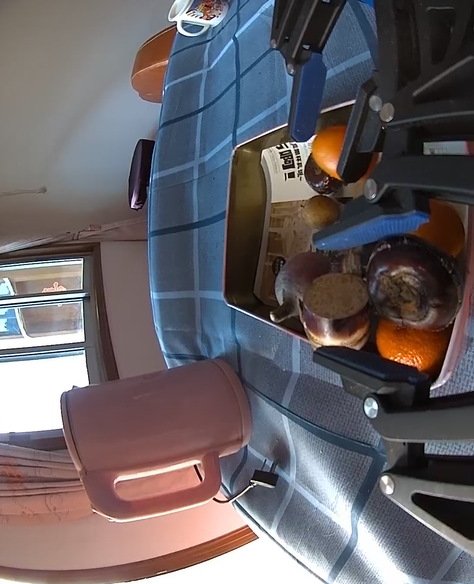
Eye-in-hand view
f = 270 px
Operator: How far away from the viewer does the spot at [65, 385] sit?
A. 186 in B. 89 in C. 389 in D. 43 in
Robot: D
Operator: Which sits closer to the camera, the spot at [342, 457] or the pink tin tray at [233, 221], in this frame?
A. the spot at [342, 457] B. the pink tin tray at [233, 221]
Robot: A
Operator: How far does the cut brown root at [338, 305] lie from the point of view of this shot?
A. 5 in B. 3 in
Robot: A
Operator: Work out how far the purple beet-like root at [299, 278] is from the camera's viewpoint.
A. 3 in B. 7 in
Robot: B
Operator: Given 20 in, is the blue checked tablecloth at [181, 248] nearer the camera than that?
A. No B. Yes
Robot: B
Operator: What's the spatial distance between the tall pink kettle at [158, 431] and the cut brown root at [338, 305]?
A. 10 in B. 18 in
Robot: A
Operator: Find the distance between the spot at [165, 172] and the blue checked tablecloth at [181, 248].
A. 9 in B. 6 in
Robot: B
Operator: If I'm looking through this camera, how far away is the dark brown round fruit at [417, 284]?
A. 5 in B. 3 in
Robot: B
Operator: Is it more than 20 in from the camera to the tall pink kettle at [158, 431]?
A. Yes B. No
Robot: B
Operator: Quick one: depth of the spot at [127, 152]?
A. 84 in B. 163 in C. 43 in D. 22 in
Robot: A
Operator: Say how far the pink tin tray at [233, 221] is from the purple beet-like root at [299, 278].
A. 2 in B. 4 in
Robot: B
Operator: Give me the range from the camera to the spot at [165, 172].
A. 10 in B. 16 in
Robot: B
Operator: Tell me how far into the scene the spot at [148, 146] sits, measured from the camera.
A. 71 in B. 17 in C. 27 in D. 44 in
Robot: A
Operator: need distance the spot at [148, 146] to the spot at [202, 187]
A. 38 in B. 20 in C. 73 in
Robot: C
